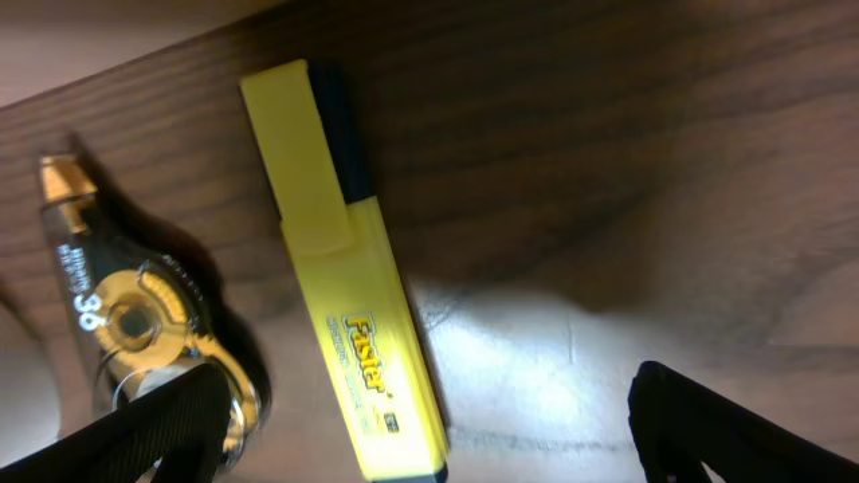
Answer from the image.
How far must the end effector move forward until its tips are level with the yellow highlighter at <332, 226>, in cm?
2.4

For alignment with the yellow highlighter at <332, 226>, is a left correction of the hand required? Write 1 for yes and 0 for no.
1

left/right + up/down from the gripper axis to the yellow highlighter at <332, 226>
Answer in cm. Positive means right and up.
-2.2, 3.1

